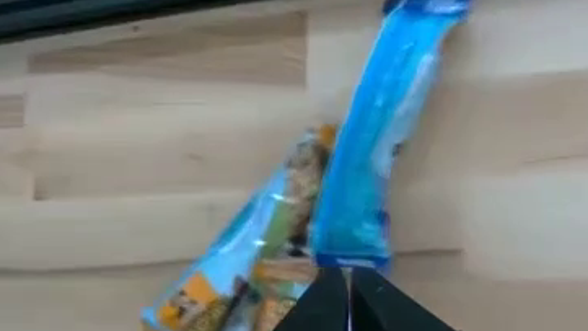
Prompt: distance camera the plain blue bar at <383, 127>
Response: Roughly 8.5 in

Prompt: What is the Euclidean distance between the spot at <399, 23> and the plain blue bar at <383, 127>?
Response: Roughly 2.0 in

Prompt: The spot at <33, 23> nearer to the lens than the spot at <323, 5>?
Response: No

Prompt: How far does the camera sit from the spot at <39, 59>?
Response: Roughly 12.5 in

